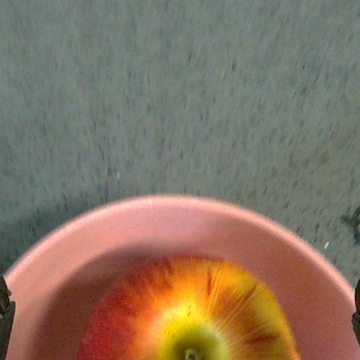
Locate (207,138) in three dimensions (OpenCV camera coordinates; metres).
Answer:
(0.015, -0.022, 0.227)

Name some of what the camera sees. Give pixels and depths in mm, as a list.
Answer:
- apple (190,353): 112 mm

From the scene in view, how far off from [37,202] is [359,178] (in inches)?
6.61

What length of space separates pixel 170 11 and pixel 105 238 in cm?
18.3

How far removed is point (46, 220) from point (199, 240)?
0.276ft

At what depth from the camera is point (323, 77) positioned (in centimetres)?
25.7

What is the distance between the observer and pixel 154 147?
221 millimetres

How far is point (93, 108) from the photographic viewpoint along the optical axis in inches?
8.95

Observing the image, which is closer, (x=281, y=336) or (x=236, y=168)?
(x=281, y=336)

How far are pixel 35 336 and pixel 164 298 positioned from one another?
0.049m

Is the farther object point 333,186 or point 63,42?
point 63,42

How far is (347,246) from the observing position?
209 mm

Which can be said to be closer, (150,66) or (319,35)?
(150,66)

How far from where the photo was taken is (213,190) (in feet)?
0.700

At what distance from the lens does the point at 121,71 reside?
242 mm

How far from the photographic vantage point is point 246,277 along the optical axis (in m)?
0.125

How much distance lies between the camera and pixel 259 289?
0.407 feet

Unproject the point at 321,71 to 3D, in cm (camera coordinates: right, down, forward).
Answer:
(8.4, -6.5, 25.9)
